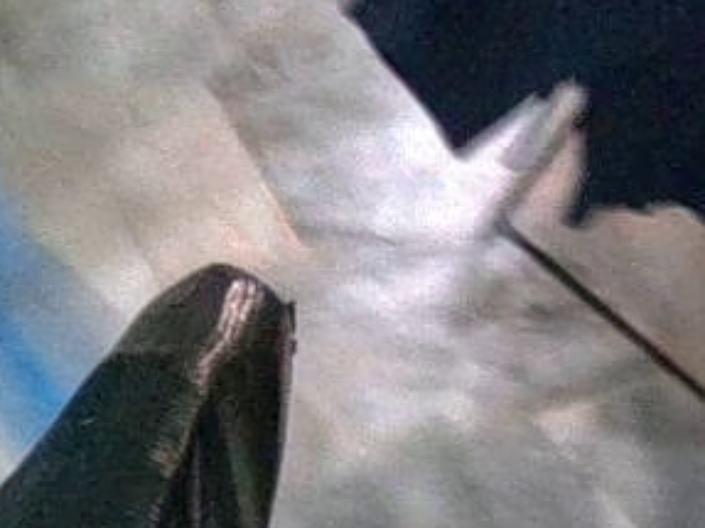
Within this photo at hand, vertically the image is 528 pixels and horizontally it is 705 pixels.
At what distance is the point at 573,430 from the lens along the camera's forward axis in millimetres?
1189

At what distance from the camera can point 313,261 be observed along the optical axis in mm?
1242

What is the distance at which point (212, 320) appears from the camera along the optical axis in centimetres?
8.6

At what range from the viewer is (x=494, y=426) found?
115.3 centimetres

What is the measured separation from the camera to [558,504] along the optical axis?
110.1 cm

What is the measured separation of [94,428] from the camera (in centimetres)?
7.0

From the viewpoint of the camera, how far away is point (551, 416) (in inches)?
47.09

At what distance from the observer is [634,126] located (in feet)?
2.884

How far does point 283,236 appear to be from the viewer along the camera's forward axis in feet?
4.113

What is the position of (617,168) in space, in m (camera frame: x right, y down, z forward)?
(0.248, -0.089, 0.913)
